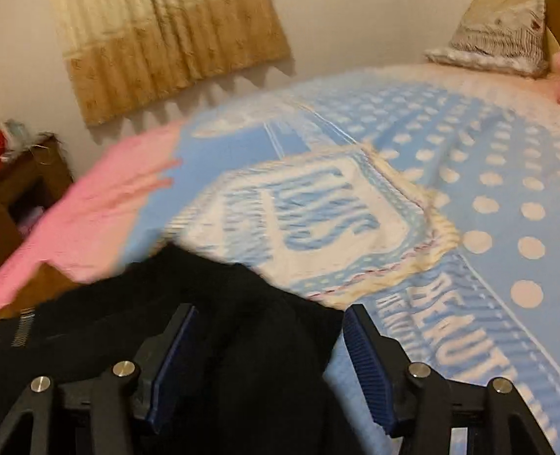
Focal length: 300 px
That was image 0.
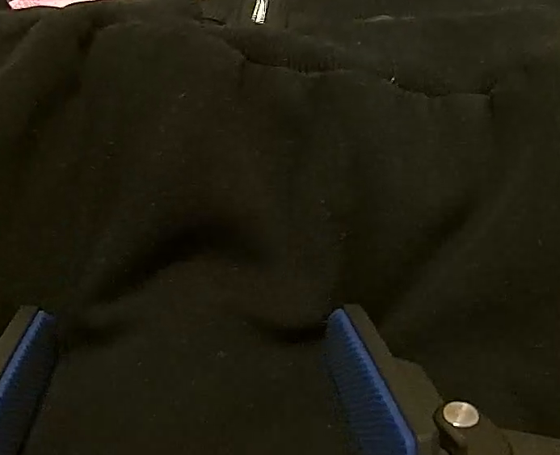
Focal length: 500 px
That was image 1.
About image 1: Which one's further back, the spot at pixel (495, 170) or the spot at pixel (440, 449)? spot at pixel (495, 170)
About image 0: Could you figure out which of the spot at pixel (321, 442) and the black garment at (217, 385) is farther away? black garment at (217, 385)
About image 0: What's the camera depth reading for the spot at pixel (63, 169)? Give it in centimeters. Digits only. 175.1
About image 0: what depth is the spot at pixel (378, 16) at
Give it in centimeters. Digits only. 161.0
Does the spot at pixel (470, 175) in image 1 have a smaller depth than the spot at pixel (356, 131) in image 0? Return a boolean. True
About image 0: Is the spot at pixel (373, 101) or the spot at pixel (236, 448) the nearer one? spot at pixel (236, 448)
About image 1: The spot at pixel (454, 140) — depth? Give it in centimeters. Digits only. 13.3
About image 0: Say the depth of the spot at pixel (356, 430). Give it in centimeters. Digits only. 13.5
